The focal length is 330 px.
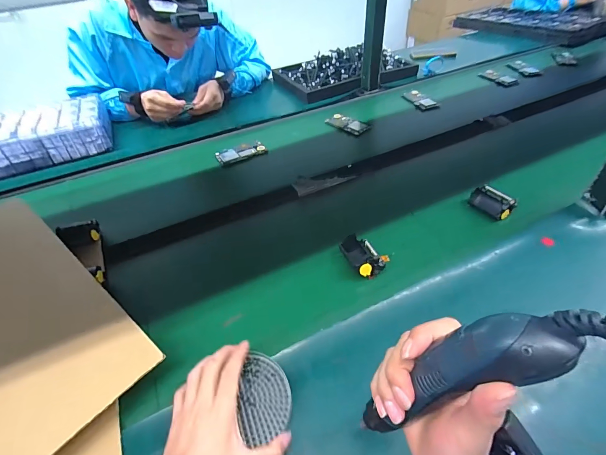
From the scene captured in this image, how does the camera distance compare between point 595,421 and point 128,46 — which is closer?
point 595,421

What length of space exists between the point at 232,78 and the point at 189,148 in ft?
1.009

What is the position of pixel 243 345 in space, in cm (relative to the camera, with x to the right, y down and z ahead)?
(-7.4, 14.6, 40.4)

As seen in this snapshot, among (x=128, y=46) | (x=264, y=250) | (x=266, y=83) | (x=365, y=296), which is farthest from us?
(x=266, y=83)

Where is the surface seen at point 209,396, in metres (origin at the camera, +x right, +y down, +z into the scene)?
(-0.101, 0.183, 0.354)

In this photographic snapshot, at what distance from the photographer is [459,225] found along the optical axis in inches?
24.69

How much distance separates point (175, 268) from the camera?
0.633m

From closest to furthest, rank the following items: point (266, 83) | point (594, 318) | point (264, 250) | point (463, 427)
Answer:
point (594, 318) → point (463, 427) → point (264, 250) → point (266, 83)

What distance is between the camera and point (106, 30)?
0.913 m

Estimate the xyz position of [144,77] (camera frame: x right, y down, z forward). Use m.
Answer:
(-0.496, -0.470, 1.025)

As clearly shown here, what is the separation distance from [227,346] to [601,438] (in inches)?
17.32

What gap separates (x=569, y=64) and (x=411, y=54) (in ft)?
1.808

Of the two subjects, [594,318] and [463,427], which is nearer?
[594,318]

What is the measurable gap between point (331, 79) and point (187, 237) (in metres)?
0.709

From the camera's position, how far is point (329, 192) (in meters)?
0.731

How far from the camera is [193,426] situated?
0.336m

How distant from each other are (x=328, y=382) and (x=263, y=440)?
10.0 cm

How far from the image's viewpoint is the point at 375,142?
1058 millimetres

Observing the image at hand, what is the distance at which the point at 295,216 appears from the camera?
2.358 feet

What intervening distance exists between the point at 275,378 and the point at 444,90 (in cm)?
99.5

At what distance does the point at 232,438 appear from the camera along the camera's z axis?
1.087ft

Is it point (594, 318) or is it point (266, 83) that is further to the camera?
point (266, 83)

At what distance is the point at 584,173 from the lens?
0.585 meters
